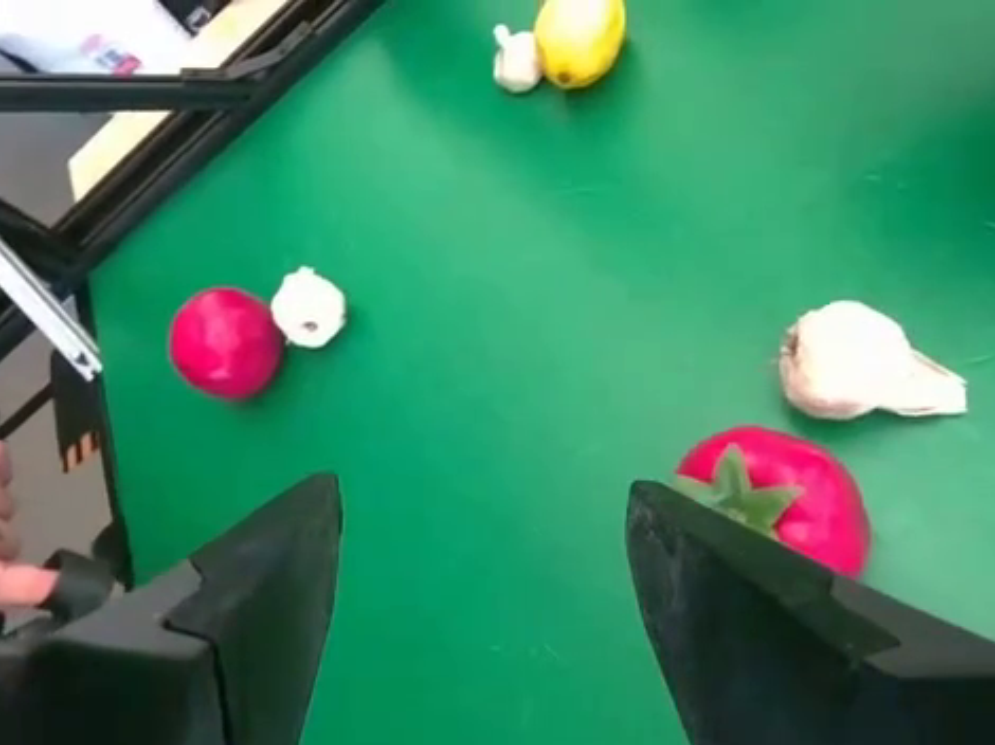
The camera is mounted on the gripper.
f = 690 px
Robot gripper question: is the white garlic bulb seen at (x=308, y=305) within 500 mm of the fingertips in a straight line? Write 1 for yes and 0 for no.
1
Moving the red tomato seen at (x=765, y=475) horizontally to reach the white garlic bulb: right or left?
left
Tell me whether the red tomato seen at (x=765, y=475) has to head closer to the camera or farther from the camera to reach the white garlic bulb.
farther
